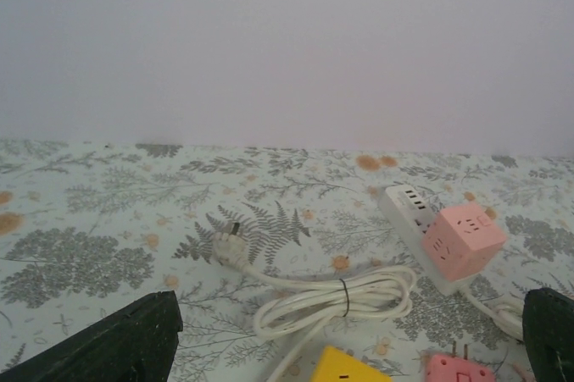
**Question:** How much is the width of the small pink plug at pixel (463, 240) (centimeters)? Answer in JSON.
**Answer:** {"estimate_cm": 7.9}

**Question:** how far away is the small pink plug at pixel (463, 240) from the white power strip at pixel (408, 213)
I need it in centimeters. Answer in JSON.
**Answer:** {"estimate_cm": 11.0}

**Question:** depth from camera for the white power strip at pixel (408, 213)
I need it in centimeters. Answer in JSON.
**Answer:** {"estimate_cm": 48.2}

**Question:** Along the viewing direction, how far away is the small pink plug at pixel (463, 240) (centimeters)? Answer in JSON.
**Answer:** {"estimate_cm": 38.1}

